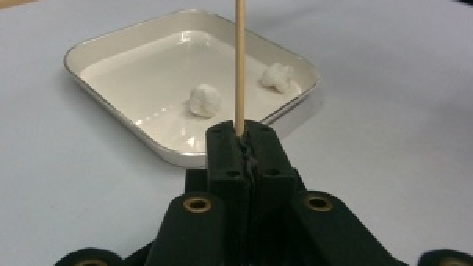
Looking at the shallow white tray and the marshmallow at 204,97, the camera sits closer to the marshmallow.
A grasp on the marshmallow at 204,97 requires a jaw opening of about 2.0 centimeters.
